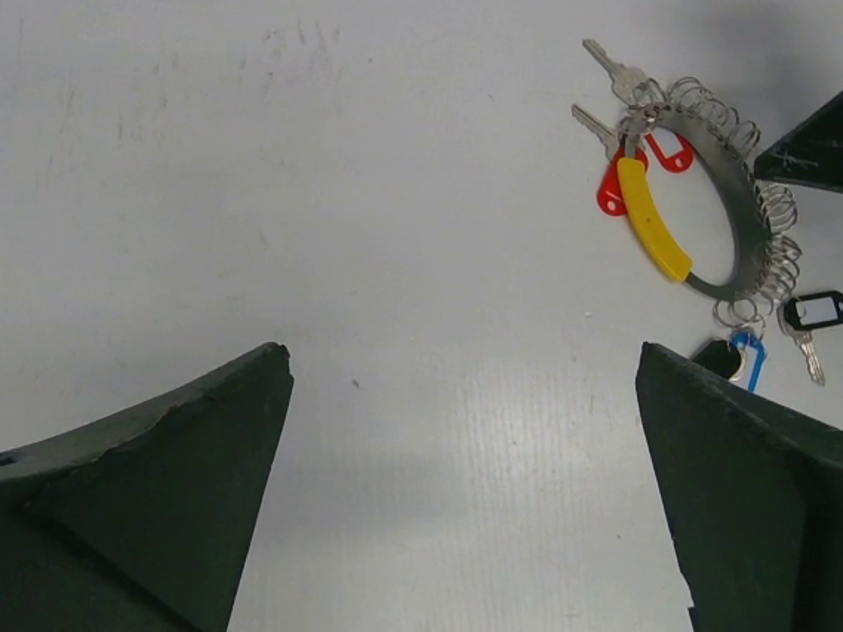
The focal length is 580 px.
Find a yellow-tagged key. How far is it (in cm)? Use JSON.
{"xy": [673, 261], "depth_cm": 34.4}
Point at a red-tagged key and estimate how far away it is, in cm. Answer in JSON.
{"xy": [609, 199], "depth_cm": 35.2}
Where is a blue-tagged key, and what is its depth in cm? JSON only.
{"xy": [741, 339], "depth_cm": 34.8}
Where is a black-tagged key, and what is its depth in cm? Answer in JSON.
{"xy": [821, 310], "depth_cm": 36.4}
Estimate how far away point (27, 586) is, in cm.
6.3
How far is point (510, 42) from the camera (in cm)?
36.3
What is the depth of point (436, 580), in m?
0.287
